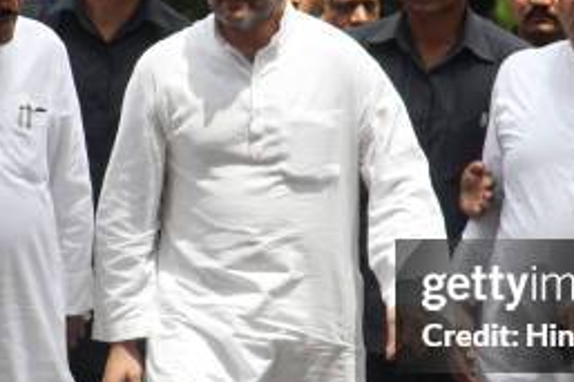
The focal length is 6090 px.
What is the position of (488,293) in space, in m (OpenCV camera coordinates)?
(0.66, 0.33, 19.86)

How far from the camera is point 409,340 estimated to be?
1946 centimetres

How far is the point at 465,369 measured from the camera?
19740 millimetres

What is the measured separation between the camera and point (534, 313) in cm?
1979

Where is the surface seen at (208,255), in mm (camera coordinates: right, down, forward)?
(-233, 193, 18188)

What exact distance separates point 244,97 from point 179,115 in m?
0.20

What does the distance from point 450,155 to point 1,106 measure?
9.53 feet

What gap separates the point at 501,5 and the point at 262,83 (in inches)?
502

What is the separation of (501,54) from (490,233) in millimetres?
1079

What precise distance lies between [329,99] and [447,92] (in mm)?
2414

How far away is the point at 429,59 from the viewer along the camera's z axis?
68.9 ft

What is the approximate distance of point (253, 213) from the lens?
1814cm

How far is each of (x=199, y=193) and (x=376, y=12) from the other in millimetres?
6118

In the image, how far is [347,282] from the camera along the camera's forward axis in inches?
726

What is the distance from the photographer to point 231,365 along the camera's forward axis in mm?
18097

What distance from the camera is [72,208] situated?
1867 centimetres

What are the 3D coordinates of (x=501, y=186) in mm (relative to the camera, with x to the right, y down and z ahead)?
(702, -15, 19955)

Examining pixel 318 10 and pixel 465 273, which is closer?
pixel 465 273

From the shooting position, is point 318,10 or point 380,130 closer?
point 380,130

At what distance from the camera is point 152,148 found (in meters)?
18.3
